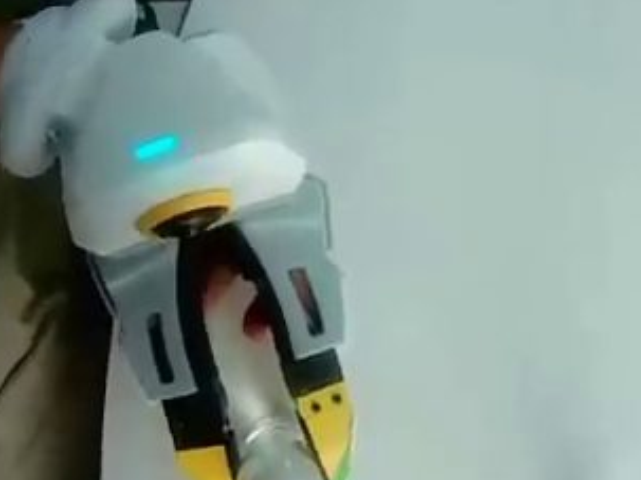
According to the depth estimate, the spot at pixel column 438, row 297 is 23.3 centimetres from the camera.
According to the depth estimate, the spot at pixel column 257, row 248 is 16.4 centimetres from the camera.
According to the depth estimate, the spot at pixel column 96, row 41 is 10.1 centimetres from the camera.
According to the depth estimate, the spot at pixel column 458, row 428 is 21.9 centimetres from the camera.
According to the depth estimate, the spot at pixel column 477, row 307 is 23.5 centimetres from the camera.
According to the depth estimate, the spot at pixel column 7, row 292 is 21.7 centimetres from the camera.
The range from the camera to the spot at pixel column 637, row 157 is 27.8 centimetres.
